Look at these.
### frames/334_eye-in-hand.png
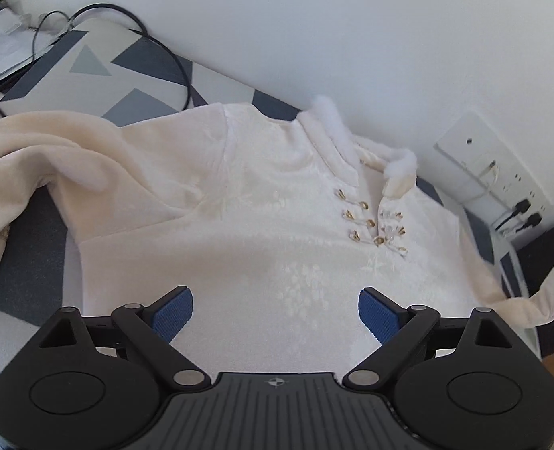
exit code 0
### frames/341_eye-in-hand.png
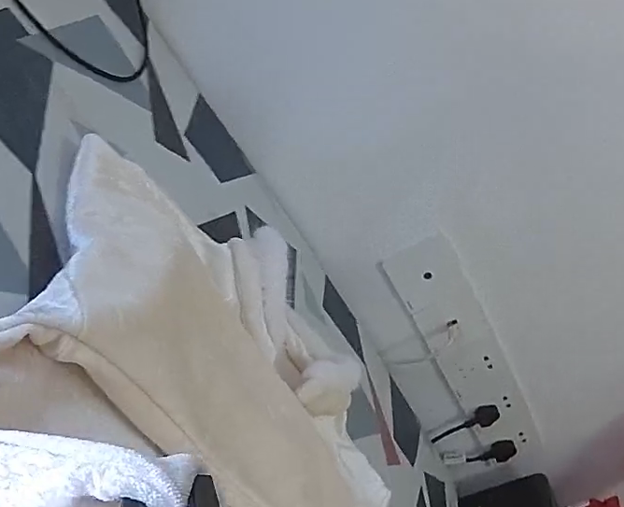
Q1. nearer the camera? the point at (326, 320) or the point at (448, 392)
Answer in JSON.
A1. {"answer": "point at (326, 320)"}

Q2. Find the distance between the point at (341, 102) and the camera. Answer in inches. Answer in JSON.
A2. {"answer_in": 29.9}

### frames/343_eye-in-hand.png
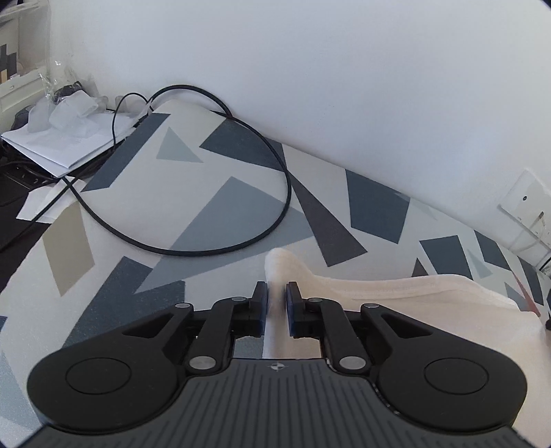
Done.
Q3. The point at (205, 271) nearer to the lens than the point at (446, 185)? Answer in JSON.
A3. {"answer": true}

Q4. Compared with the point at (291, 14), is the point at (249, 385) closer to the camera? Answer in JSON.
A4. {"answer": true}

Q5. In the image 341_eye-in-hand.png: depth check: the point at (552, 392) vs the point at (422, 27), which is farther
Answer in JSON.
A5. {"answer": "point at (552, 392)"}

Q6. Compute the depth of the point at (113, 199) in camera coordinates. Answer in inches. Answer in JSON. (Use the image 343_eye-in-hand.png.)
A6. {"answer_in": 8.2}

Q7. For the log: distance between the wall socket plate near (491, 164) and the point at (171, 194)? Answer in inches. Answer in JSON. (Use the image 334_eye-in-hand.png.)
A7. {"answer_in": 20.8}

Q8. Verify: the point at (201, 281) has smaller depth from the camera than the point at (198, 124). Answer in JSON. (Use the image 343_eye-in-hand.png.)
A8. {"answer": true}

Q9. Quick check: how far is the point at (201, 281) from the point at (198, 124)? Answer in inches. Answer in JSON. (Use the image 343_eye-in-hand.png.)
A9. {"answer_in": 8.5}

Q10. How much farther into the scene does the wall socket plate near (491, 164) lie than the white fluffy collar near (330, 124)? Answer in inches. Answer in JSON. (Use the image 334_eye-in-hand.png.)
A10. {"answer_in": 4.6}

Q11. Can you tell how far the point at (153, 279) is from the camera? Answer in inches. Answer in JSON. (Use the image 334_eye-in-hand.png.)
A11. {"answer_in": 7.4}

